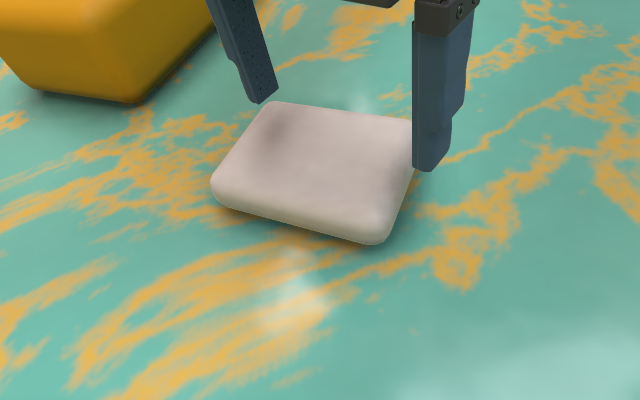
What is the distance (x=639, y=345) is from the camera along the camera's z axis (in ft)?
0.573

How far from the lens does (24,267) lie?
26.5 centimetres

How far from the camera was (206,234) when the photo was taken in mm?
256

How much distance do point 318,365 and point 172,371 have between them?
0.076 metres

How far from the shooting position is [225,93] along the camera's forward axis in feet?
1.160

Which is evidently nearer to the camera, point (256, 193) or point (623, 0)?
point (256, 193)

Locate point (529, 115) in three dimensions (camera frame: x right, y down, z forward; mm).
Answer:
(144, -58, 273)

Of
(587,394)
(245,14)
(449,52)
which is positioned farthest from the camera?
(245,14)

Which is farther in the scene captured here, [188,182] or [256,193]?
[188,182]

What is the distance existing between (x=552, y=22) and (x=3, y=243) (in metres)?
0.463

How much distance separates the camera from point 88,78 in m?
0.345

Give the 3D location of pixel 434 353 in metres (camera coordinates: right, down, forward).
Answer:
(0.054, 0.072, 0.187)

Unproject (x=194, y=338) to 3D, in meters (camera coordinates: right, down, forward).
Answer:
(-0.067, 0.074, 0.212)

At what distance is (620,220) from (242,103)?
0.908ft

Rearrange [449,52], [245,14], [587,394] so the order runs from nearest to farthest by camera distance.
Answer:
[449,52] → [587,394] → [245,14]

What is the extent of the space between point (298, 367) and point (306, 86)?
231 millimetres

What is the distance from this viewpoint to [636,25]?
1.033 ft

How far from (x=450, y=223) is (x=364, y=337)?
0.273ft

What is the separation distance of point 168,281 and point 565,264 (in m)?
0.220

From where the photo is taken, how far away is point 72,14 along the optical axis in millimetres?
301

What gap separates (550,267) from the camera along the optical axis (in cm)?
20.3

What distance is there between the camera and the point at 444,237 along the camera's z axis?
0.225 meters

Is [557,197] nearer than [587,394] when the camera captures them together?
No
